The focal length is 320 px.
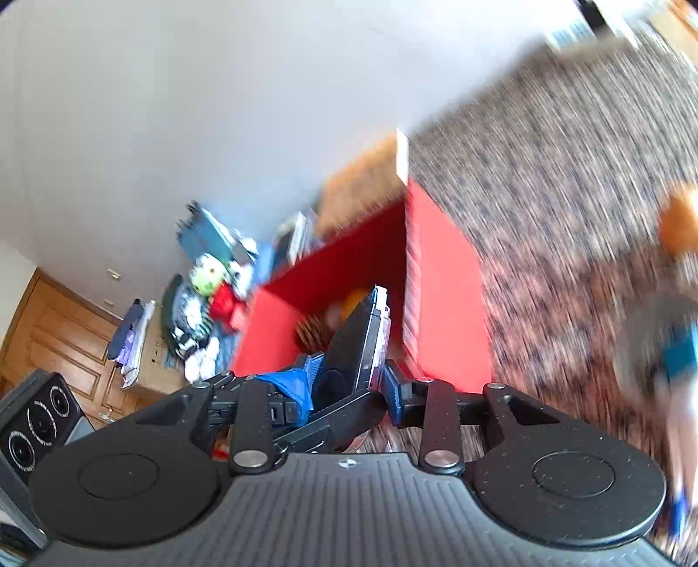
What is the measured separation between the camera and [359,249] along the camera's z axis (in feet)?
1.253

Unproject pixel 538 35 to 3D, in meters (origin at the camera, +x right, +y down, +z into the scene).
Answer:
(0.351, -0.458, 0.387)

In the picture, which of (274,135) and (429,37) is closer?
(429,37)

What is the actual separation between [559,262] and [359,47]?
520mm

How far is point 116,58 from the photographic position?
1.661 feet

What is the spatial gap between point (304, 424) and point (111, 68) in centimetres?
95.6

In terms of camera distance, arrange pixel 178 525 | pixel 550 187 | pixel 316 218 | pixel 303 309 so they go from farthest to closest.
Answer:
pixel 316 218 → pixel 303 309 → pixel 550 187 → pixel 178 525

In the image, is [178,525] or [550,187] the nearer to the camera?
[178,525]

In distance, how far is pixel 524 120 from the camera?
0.392m

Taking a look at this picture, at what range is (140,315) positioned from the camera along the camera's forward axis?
114.7cm

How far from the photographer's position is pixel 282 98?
0.615 metres

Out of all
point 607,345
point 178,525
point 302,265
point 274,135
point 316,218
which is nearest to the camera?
point 178,525

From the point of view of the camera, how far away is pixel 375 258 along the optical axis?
0.390m

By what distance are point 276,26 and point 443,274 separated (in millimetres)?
575

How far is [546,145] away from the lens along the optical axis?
34.1cm

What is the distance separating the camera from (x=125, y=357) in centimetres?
105.8

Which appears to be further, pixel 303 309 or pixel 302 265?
pixel 303 309

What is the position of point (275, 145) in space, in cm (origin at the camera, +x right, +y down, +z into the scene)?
(-17.5, -33.2, 72.1)

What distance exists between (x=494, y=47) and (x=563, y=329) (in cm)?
52.5

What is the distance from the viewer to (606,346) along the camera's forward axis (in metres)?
0.199

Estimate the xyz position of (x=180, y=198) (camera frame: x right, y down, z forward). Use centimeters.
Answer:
(-52.9, -27.0, 90.9)

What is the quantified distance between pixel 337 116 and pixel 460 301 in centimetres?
53.9

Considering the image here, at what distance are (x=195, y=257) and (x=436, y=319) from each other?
1.024 metres
